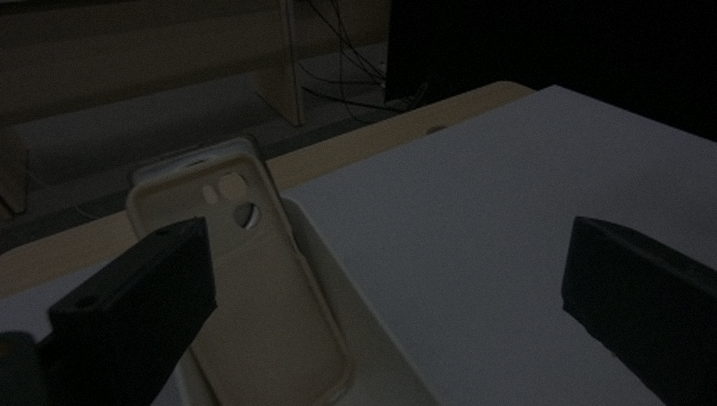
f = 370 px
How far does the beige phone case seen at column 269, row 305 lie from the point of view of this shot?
23.4 cm
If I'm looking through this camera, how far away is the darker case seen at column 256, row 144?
23.8 cm
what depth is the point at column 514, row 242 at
35.2 cm
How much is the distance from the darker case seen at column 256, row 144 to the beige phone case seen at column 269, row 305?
10.4 cm
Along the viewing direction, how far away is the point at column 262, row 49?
155.1 cm
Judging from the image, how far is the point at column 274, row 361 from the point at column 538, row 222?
28.8 cm
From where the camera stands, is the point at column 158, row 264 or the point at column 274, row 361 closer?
the point at column 158, row 264
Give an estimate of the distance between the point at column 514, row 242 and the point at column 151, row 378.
34.1 cm
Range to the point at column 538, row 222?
37.3 cm
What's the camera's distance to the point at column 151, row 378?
6.8 cm
